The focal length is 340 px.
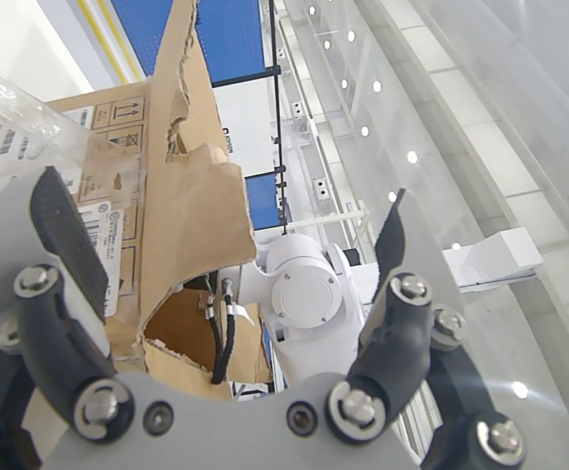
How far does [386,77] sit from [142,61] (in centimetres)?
558.8

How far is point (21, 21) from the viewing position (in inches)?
12.68

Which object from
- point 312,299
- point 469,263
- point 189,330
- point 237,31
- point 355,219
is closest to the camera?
point 312,299

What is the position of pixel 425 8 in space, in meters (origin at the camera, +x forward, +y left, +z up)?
(5.959, -2.599, 4.087)

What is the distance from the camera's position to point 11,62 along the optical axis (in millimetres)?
305

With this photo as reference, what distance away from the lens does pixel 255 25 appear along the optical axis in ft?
7.249

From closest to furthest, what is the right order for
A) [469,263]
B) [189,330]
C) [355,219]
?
1. [189,330]
2. [469,263]
3. [355,219]

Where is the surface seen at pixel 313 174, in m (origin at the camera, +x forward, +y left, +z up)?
(7.242, -0.622, 1.265)

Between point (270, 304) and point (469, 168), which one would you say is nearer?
point (270, 304)

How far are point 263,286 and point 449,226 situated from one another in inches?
250.47

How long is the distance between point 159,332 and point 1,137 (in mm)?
316

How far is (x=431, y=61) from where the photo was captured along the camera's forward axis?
18.709 feet

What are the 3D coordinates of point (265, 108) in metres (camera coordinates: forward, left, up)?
(3.001, 0.160, 1.142)

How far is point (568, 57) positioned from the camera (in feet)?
14.242

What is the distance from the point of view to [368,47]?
6744mm

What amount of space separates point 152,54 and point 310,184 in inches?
203.53

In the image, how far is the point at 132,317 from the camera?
0.648 ft

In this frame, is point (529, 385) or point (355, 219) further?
point (355, 219)

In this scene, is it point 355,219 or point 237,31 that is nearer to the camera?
point 237,31

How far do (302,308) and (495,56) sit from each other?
643.4 centimetres

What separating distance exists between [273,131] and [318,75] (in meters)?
5.267

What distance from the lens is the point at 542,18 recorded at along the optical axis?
4451mm

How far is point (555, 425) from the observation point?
16.301 ft
